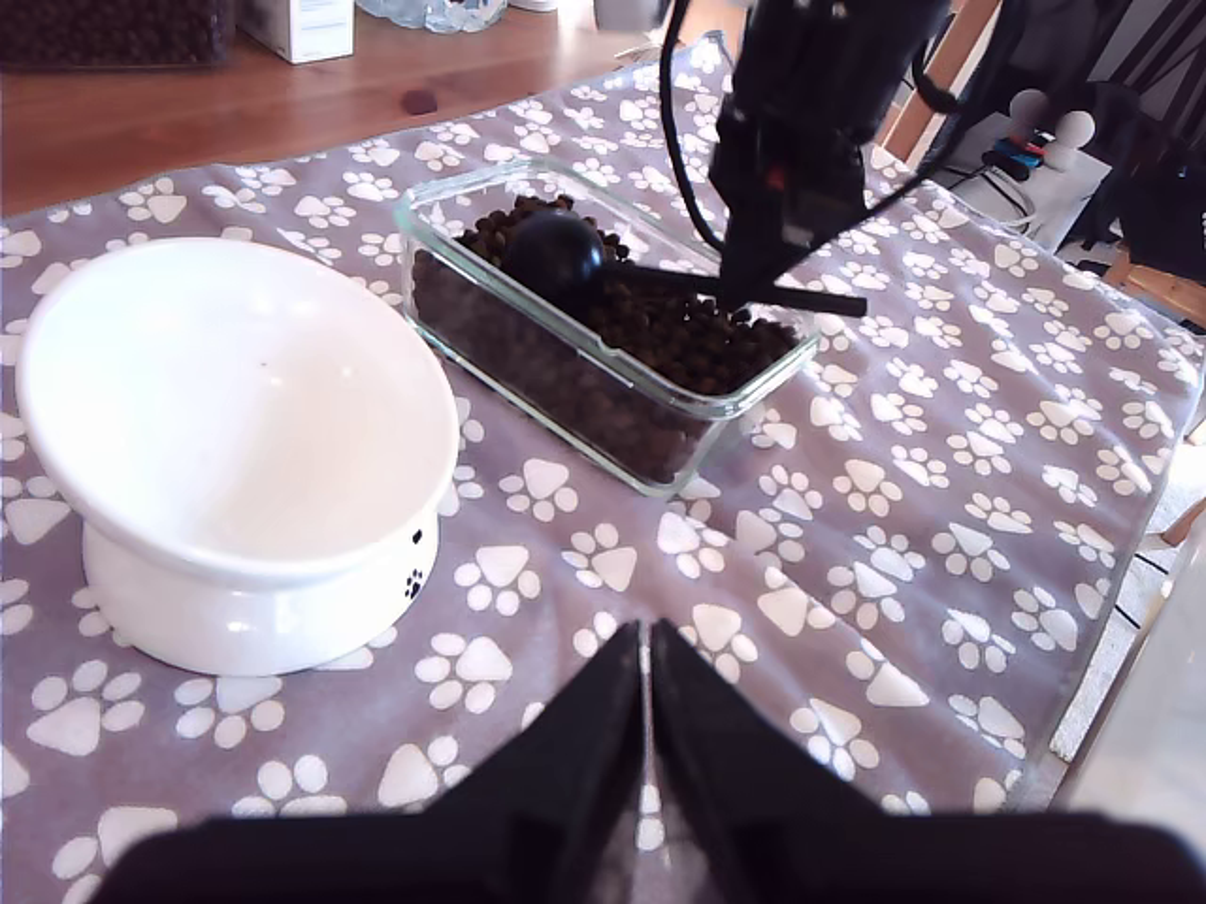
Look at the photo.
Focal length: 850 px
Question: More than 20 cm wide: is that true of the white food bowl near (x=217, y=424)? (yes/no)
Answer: no

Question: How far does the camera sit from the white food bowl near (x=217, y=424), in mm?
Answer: That's 294 mm.

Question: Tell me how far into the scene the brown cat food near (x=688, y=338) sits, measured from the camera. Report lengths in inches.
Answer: About 16.0 in.

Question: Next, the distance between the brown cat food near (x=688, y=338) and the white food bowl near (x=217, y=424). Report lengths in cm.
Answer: Close to 21.0 cm.

